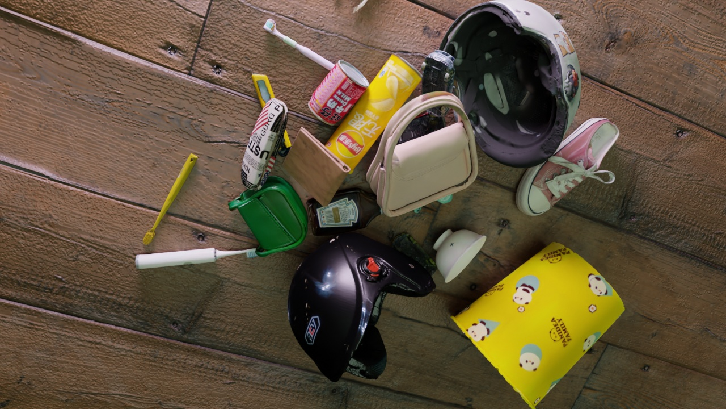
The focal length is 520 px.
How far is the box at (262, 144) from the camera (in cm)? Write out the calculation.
Edges: (281, 101), (247, 188)
Physical size parallel to the image plane ≈ 16.1 cm
Size in the image = √((281 - 247)² + (188 - 101)²) = 93 px
Distance from the camera = focal length × physical size / size in the image = 520 × 16.1 / 93 = 90.0 cm
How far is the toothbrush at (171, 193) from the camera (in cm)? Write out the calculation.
Edges: (195, 154), (144, 245)
Physical size parallel to the image plane ≈ 18.6 cm
Size in the image = √((195 - 144)² + (245 - 154)²) = 104 px
Distance from the camera = focal length × physical size / size in the image = 520 × 18.6 / 104 = 93.0 cm
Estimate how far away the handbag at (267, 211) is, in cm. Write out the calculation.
Edges: (247, 189), (284, 251)
Physical size parallel to the image plane ≈ 13.2 cm
Size in the image = √((284 - 247)² + (251 - 189)²) = 72 px
Distance from the camera = focal length × physical size / size in the image = 520 × 13.2 / 72 = 95.3 cm
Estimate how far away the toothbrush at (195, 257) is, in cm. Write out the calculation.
Edges: (134, 262), (255, 250)
Physical size parallel to the image plane ≈ 22.7 cm
Size in the image = √((255 - 134)² + (262 - 250)²) = 122 px
Distance from the camera = focal length × physical size / size in the image = 520 × 22.7 / 122 = 96.8 cm
